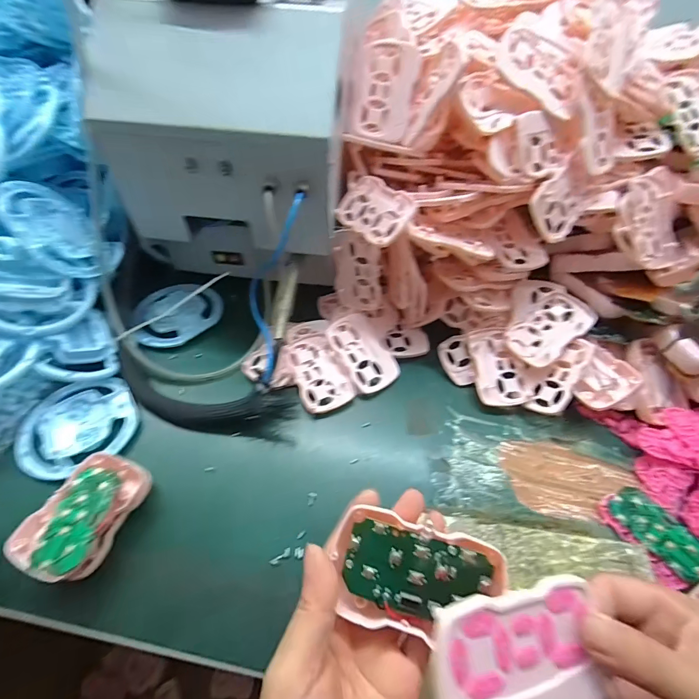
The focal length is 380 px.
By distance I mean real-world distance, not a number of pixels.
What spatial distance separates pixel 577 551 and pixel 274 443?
27.6 centimetres

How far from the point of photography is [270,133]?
0.316 m

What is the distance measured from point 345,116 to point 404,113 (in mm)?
66

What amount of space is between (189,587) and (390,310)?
343mm

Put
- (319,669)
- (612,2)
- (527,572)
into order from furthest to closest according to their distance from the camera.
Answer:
(612,2) → (527,572) → (319,669)

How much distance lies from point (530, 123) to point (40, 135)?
19.16 inches

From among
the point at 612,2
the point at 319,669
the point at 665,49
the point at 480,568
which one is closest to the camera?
the point at 319,669

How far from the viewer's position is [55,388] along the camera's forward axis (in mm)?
399

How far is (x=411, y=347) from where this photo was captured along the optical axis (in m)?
0.437

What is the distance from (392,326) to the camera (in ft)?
1.482

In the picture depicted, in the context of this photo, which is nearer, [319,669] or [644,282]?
[319,669]

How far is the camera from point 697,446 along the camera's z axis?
35.6 cm

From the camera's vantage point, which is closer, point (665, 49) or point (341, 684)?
point (341, 684)

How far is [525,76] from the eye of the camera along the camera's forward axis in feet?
1.058

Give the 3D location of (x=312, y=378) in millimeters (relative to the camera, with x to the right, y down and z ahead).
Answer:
(-39, 31, 402)

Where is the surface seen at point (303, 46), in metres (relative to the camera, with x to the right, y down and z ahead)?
(-0.038, -0.250, 0.311)

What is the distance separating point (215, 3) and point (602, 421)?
0.532 m

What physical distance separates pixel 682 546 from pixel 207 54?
0.570 m

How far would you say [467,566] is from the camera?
19.2 cm

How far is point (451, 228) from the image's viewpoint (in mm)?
382

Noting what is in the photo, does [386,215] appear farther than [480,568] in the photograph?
Yes

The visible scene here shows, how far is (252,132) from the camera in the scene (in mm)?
316

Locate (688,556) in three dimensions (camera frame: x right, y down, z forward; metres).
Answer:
(0.280, 0.171, 0.309)
